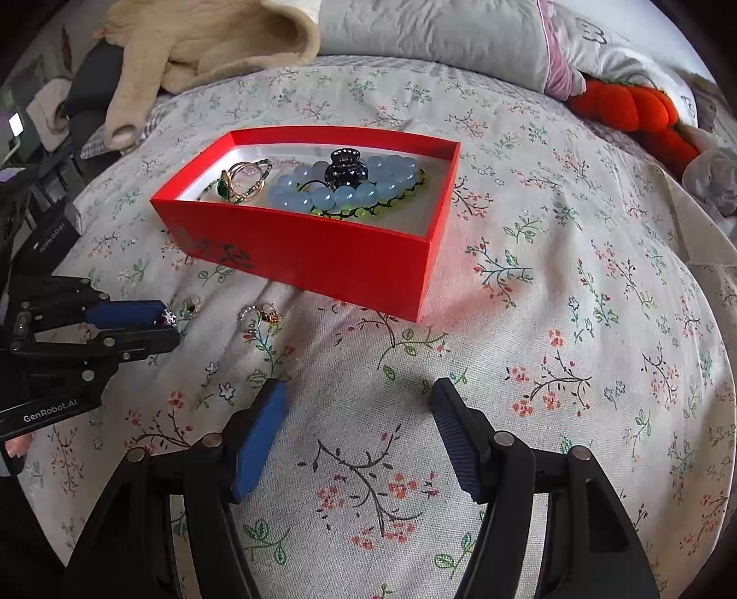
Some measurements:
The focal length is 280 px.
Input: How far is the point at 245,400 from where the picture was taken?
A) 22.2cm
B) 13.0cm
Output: B
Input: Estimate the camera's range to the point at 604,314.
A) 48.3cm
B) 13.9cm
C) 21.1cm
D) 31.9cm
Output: B
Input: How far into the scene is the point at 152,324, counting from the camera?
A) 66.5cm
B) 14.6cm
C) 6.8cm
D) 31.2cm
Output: B
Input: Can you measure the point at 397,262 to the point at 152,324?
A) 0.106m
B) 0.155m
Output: B
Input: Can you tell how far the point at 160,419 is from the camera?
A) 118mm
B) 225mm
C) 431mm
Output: A
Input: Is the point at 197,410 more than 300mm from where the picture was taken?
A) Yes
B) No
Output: B
